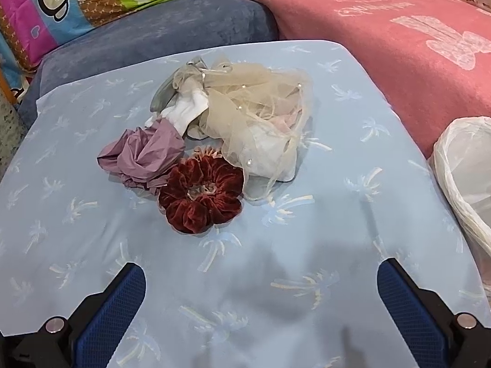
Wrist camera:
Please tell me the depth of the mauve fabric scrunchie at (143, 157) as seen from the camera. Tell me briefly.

From the lens, the mauve fabric scrunchie at (143, 157) is about 27.1cm away.

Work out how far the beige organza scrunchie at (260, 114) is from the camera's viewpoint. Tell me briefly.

The distance from the camera to the beige organza scrunchie at (260, 114) is 29.0cm.

